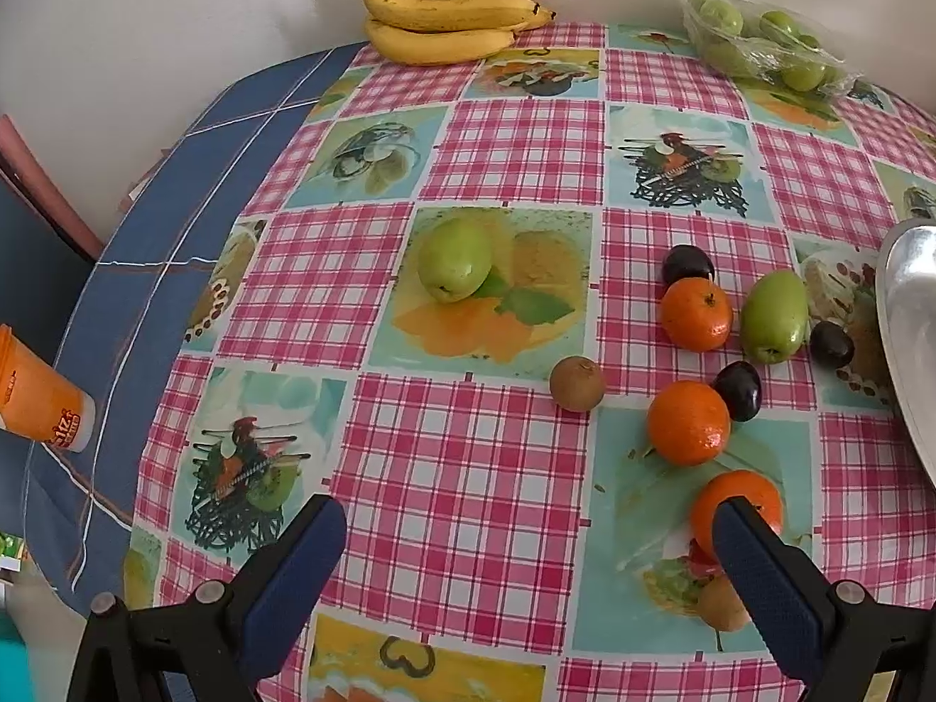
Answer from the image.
Poking the large green fruit at column 774, row 314 so it moves away from the image's vertical centre line: right or left side?
Left.
Which way, left or right, is the correct direction to pan the camera to centre the large green fruit at column 774, row 314?
Right.
